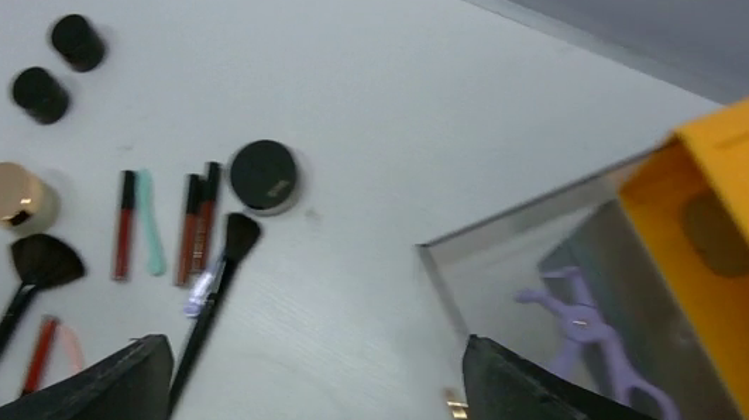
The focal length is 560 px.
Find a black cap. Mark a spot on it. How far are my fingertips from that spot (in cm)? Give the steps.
Where the fingertips would meet: at (313, 347), depth ~ 14.9 cm
Black cap: at (75, 40), depth ~ 52.5 cm
Forward = object depth - fingertip depth = 52.5 - 14.9 = 37.6 cm
Right of the fingertips ~ -22.7 cm
Down from the fingertips ~ -24.0 cm
Total distance = sqrt(forward**2 + right**2 + down**2) = sqrt(37.6**2 + (-22.7)**2 + (-24.0)**2) = 50.1 cm
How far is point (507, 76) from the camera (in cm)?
50.5
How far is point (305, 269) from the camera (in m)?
0.478
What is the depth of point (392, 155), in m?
0.497
